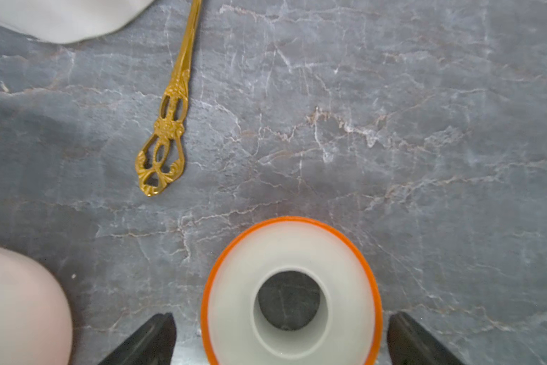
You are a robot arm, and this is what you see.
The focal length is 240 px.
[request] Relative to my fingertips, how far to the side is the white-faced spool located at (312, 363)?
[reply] 0.5 in to the right
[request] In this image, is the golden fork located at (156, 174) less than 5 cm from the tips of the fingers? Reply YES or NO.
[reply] NO
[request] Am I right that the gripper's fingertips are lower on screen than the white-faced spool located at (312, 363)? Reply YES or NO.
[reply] NO
